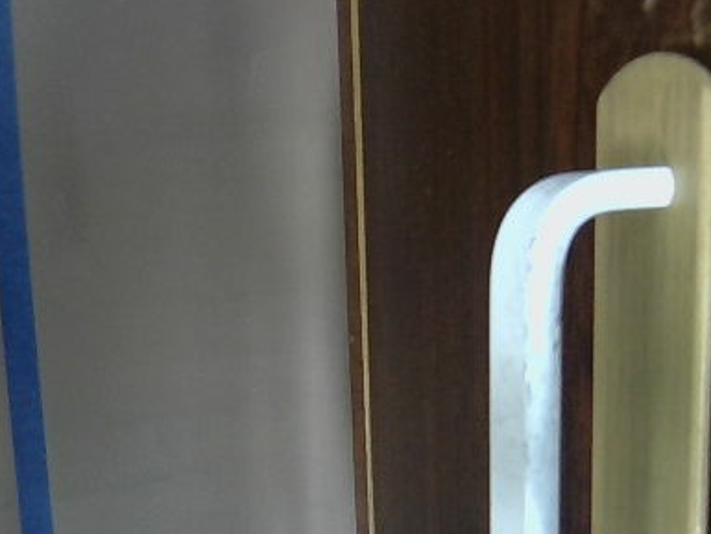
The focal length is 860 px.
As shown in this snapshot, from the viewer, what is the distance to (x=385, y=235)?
0.928 feet

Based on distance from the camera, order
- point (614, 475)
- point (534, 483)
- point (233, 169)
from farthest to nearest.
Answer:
point (233, 169) > point (614, 475) > point (534, 483)

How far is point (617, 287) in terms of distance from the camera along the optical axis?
17.6cm

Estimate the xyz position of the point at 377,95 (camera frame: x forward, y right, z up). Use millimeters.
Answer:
(280, 7, 55)

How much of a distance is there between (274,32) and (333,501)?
6.65 inches

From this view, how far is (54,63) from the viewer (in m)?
0.26

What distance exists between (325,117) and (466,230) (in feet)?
0.29

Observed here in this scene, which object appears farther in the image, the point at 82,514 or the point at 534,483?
the point at 82,514

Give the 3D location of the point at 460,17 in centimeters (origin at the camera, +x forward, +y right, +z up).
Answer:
(23.3, 2.7, 6.5)

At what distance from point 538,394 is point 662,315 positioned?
0.03m

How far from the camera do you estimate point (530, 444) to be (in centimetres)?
15.6

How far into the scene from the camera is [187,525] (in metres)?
0.29

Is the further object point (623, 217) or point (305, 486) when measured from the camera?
point (305, 486)

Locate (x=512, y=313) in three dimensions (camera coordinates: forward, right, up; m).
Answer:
(0.157, 0.028, -0.008)

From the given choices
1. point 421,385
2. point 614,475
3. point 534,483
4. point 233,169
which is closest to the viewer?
point 534,483

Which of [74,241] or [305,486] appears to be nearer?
[74,241]

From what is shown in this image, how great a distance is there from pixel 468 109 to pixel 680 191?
8.2cm

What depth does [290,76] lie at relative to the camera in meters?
0.30

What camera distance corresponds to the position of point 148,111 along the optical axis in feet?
0.91

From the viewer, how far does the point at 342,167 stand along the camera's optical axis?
1.010ft

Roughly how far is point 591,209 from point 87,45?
0.18 m

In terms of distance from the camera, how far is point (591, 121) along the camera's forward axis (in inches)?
7.41

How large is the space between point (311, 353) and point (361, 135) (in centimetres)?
7.8
